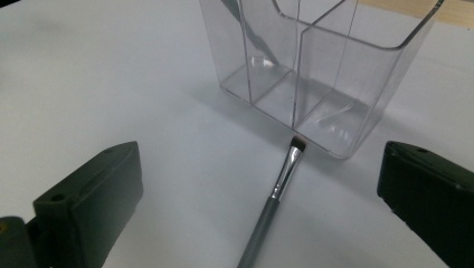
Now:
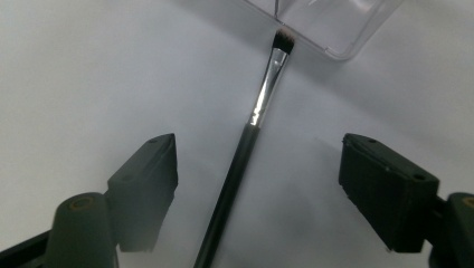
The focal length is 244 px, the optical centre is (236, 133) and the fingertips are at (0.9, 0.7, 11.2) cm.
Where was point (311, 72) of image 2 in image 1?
[319, 165]
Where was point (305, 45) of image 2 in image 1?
[314, 147]
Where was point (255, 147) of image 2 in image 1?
[275, 218]
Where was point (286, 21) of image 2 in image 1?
[300, 131]
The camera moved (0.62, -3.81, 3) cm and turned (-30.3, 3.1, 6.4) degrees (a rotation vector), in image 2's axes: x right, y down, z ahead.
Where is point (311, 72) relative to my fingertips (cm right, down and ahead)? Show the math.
In image 1: (319, 165)
Lens distortion: small
Without the rotation = (319, 165) rotated by (30.3, -3.1, -6.4) degrees = (306, 21)
Shift in y = 21 - 72 = -51 px
Pixels from centre = 21 - 133 = -112 px
Depth = (focal length * move down - pixels from centre * move ahead) / shift = (244 * (-3.81) - (-112) * 3) / (-51) = (-929.64 - (-336)) / (-51) = -593.64 / (-51) = 11.6 cm
Right of the camera = (x - centre x) * depth / focal length = (311 - 236) * 11.6 / 244 = 3.6 cm
Down from the camera = (y - centre y) * depth / focal length = (72 - 133) * 11.6 / 244 = -2.9 cm
From the fingertips = (right, down, depth) - fingertips = (3.6, -2.9, 11.6) - (0.9, 0.7, 11.2) = (2.7, -3.6, 0.4) cm
Is that point where the fingertips would close? no
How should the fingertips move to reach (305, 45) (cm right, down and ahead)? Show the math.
In image 1: (314, 147)
Lens distortion: small
Without the rotation = (314, 147) rotated by (30.3, -3.1, -6.4) degrees = (302, 0)
Shift in y = 0 - 45 = -45 px
Pixels from centre = 0 - 133 = -133 px
Depth = (focal length * move down - pixels from centre * move ahead) / shift = (244 * (-3.81) - (-133) * 3) / (-45) = (-929.64 - (-399)) / (-45) = -530.64 / (-45) = 11.8 cm
Right of the camera = (x - centre x) * depth / focal length = (305 - 236) * 11.8 / 244 = 3.3 cm
Down from the camera = (y - centre y) * depth / focal length = (45 - 133) * 11.8 / 244 = -4.3 cm
From the fingertips = (right, down, depth) - fingertips = (3.3, -4.3, 11.8) - (0.9, 0.7, 11.2) = (2.4, -5.0, 0.6) cm
Is that point where the fingertips would close? no
